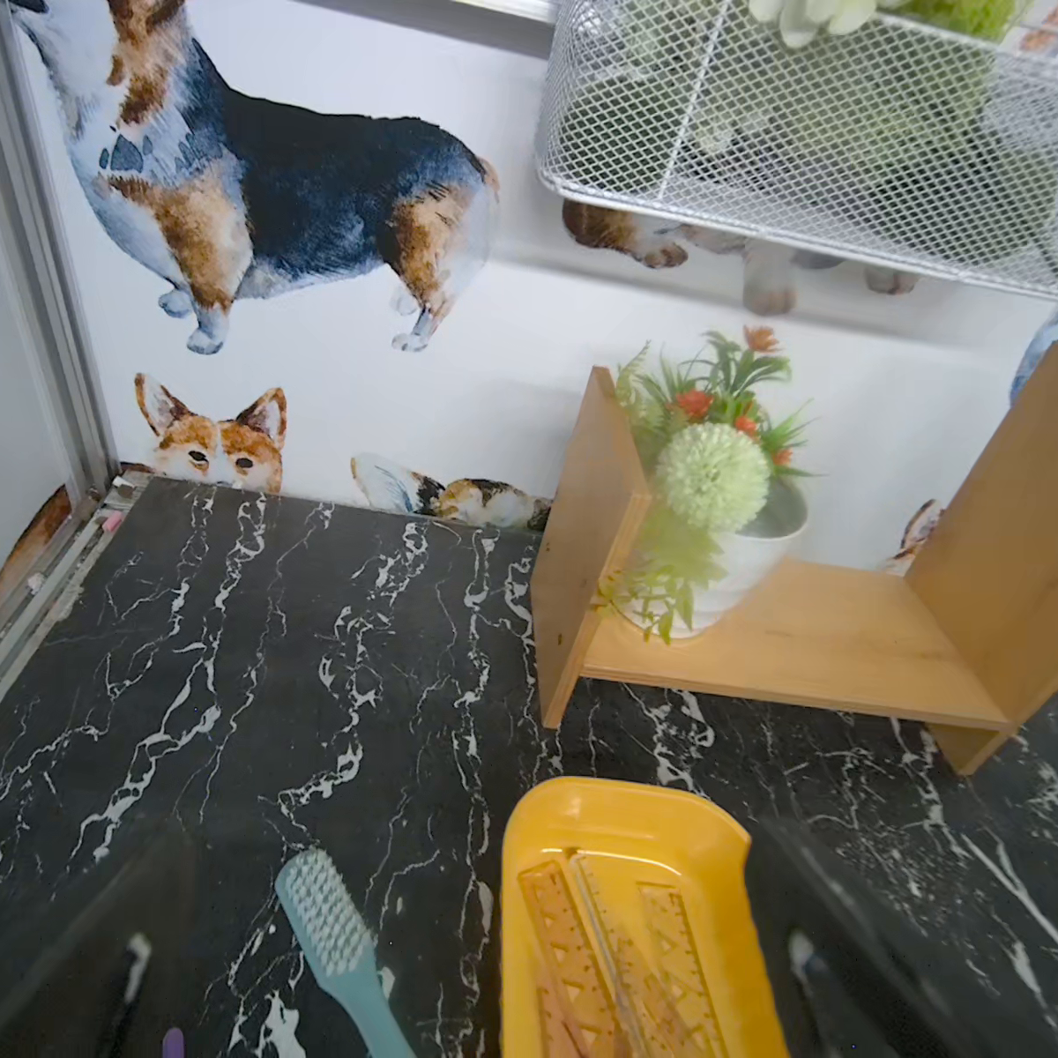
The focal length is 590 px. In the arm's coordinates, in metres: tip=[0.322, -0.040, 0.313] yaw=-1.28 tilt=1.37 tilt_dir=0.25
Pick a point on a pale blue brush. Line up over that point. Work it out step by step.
Pale blue brush: pixel (329, 927)
Going straight down, the gripper lands: below the picture
Error right in the picture ~ -0.028 m
Error up in the picture ~ 0.084 m
Picture right, in the arm's axes = (cos(yaw), sin(yaw)) = (cos(-1.28), sin(-1.28)) = (0.287, -0.958)
Picture up, in the arm's axes = (-sin(yaw), cos(yaw)) = (0.958, 0.287)
Move = error right * picture right + error up * picture up = -0.028 * (0.287, -0.958) + 0.084 * (0.958, 0.287) = (0.072, 0.051) m
New position = tip + move = (0.322, -0.040) + (0.072, 0.051) = (0.394, 0.011) m
Distance to move = sqrt(0.072**2 + 0.051**2) = 0.088 m
Already lined up (within 0.02 m)? 0.088 >= 0.02, so no
